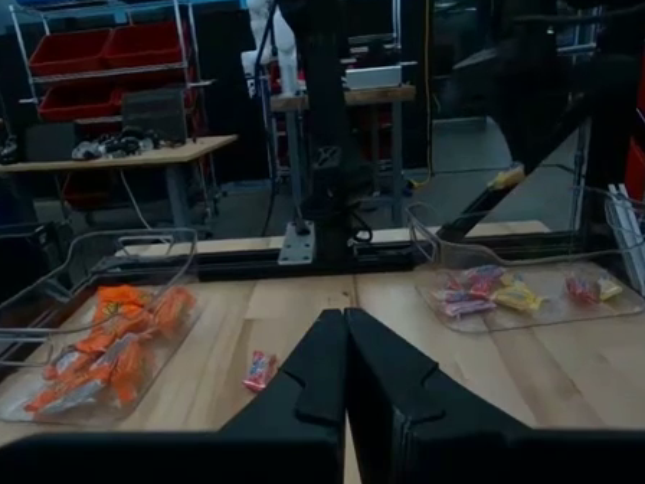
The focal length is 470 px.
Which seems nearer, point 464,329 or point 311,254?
point 464,329

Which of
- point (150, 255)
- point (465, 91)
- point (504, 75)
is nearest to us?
point (504, 75)

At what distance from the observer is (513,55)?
443mm

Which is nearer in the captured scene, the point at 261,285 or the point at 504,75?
the point at 504,75

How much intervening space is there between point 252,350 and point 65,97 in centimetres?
359.7

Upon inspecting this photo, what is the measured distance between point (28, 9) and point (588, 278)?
420.4 centimetres

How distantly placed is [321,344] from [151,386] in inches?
16.77

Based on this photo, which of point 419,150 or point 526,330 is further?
point 419,150

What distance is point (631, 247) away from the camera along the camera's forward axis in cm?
59.8

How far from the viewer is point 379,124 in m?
3.442

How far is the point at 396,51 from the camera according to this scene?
3.523 metres

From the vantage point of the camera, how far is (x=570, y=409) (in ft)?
1.290

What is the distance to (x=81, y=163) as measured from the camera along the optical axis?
2.439m

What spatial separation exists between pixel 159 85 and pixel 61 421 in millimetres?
3361

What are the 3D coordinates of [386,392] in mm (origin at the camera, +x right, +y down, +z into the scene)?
(9, 22, 68)

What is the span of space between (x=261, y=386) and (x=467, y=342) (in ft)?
0.726

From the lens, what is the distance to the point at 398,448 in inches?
2.53

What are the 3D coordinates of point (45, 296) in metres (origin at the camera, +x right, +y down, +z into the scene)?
(-0.361, 0.071, 0.581)

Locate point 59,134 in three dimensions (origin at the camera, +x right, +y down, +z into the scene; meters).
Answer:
(-1.507, -0.614, 2.577)

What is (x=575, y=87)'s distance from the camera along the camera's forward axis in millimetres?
473

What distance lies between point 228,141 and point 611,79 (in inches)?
100.74

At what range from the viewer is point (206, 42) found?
3445 millimetres

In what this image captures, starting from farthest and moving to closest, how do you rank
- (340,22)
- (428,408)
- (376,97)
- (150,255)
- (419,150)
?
(419,150), (376,97), (150,255), (340,22), (428,408)
